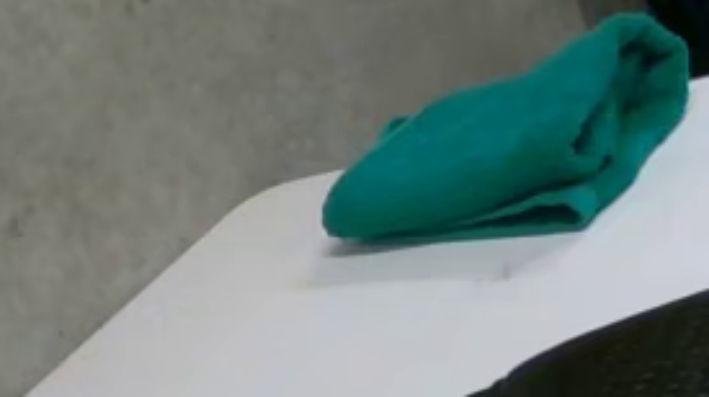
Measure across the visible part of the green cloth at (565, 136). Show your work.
True size: about 25.8 cm
Edges: (345, 242), (689, 77)
Size in the image = sqrt((689 - 345)^2 + (242 - 77)^2) = 382 px
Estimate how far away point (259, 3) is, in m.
1.045
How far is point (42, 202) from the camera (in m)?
0.788
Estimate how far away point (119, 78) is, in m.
0.875
